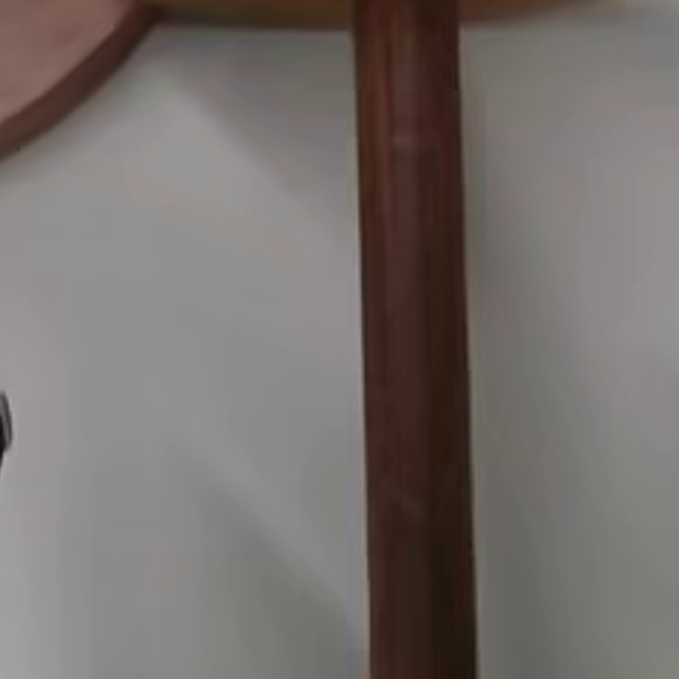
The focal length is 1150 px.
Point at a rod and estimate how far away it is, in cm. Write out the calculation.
Position in the image: (418, 502)
Edge pixels: (365, 458), (470, 455)
Apparent span = √((470 − 365)² + (458 − 455)²) = 105 px
Real span ≈ 1.1 cm
Distance = focal length × real span / apparent span = 1150 × 1.1 / 105 = 12.0 cm
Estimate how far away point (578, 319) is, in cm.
16.7
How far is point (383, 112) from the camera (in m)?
0.13
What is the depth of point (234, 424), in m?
0.17
